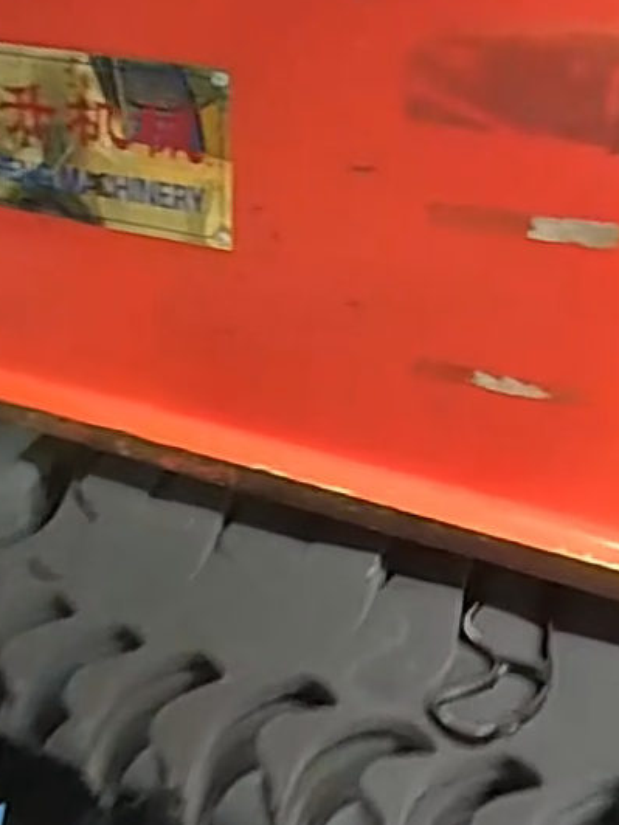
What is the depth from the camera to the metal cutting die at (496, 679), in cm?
55.7
